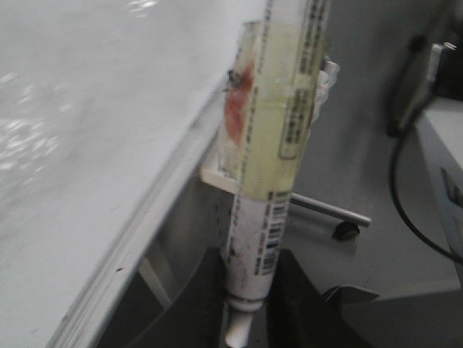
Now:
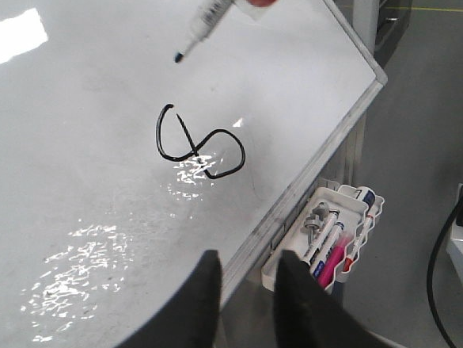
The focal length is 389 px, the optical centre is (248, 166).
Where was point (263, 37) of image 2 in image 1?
out of view
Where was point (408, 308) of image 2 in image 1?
[339, 171]
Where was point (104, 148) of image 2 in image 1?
out of view
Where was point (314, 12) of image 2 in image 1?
out of view
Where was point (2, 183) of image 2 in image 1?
out of view
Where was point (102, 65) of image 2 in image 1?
out of view
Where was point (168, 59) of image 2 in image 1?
out of view
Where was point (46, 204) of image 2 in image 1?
out of view
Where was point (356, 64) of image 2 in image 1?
out of view
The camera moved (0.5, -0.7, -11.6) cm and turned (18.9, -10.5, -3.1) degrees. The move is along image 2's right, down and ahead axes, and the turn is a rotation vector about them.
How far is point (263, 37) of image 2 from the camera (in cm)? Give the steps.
Same point in image 1: out of view, so can't triangulate
Depth ~ 48.2 cm
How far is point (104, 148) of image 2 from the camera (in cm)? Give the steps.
Same point in image 1: out of view, so can't triangulate
Depth ~ 30.9 cm
